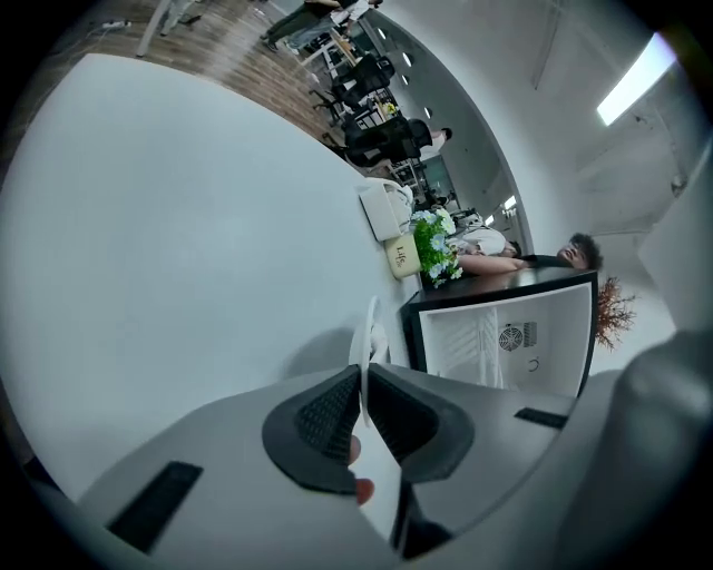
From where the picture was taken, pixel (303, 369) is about 0.160m away.
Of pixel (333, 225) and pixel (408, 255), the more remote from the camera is pixel (408, 255).
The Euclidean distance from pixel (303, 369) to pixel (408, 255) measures 0.342m.
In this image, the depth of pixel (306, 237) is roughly 0.202m.
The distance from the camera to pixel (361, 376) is 0.100m.
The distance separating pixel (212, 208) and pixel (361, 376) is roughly 0.176m.
